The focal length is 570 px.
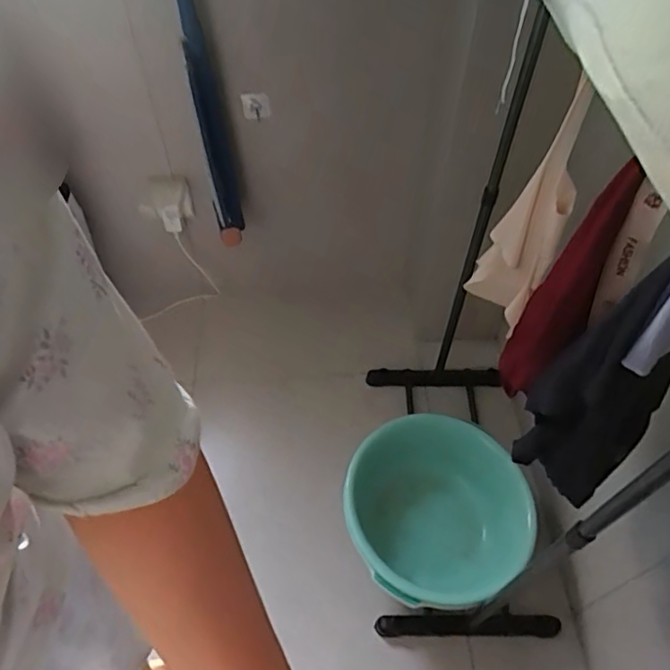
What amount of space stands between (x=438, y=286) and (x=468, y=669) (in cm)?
87.5

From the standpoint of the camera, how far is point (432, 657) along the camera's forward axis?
1.153 metres

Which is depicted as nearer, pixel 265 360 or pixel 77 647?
pixel 77 647

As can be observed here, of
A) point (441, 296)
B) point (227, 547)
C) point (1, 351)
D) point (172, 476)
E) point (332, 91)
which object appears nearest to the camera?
point (1, 351)

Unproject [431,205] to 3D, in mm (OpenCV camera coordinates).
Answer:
(213, -286, 1256)

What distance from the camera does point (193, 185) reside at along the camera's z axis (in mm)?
1345

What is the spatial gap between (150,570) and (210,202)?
1.127 metres

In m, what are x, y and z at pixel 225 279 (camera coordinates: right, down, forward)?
(-0.325, -0.166, 1.683)

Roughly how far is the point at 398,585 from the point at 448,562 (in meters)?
0.190

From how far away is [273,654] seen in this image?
1.137 ft

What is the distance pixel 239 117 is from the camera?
1.277 m

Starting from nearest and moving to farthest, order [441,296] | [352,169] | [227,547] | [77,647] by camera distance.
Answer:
[227,547] → [77,647] → [352,169] → [441,296]

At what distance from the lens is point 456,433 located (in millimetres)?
1241

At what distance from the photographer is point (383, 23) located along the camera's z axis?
781mm

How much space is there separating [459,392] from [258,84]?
2.931 ft

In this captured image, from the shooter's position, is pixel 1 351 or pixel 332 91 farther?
pixel 332 91

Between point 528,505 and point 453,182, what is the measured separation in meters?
0.688

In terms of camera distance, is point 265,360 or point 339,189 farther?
point 265,360

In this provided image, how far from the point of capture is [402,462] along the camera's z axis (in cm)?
125.2

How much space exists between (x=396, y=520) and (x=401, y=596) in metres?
0.206

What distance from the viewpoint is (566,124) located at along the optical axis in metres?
0.679

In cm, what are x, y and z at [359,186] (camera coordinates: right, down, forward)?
(5.7, -34.4, 131.7)

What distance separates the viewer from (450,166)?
1.083m
